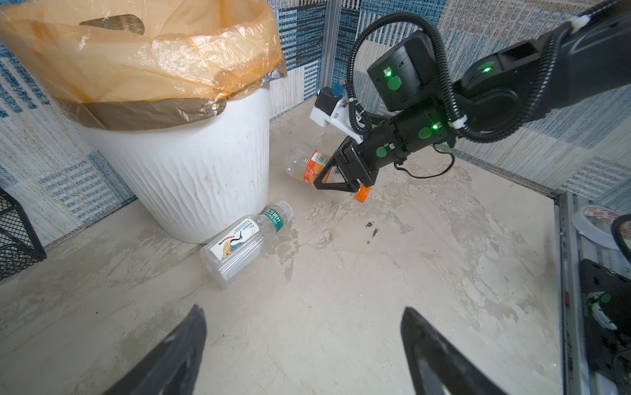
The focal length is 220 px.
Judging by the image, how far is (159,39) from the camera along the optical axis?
17.0cm

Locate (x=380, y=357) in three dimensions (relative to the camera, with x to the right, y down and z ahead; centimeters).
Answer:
(10.5, 21.1, 29.8)

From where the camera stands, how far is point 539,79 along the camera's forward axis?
0.195 metres

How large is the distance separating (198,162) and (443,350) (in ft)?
0.881

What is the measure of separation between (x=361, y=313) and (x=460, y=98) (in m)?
0.293

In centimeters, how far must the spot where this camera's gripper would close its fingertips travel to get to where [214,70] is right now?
19.9

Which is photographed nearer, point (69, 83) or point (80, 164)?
point (69, 83)

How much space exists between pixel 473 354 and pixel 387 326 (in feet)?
0.388

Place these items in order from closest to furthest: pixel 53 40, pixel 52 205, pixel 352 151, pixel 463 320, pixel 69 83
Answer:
pixel 53 40, pixel 69 83, pixel 352 151, pixel 463 320, pixel 52 205

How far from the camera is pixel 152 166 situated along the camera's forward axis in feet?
0.829

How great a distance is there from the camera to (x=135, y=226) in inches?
16.07

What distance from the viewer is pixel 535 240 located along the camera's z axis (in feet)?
1.436

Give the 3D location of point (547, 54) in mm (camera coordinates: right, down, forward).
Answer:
(211, -109, 190)

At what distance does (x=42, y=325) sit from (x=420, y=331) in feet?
1.546

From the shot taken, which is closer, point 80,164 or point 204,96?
point 204,96

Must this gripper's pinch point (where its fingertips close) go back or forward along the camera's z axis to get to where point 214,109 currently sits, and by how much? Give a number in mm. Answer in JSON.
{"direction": "forward", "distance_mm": 115}

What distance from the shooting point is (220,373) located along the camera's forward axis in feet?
0.910

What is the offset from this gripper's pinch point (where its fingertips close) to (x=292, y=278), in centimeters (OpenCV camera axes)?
(-1.8, 8.3, 26.8)

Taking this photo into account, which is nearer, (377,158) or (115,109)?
(115,109)

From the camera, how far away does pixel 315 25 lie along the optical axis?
660 mm

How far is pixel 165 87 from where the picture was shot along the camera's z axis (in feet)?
0.608

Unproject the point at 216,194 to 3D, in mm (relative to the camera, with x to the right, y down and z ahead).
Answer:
(-123, 5, 311)

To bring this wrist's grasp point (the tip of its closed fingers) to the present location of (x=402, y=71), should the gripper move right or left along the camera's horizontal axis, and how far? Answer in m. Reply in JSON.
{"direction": "right", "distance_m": 0.110}

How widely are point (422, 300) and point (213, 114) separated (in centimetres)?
38.5

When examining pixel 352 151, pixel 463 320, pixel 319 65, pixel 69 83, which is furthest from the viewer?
pixel 319 65

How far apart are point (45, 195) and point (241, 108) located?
14.93 inches

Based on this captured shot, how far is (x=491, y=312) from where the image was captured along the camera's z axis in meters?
0.344
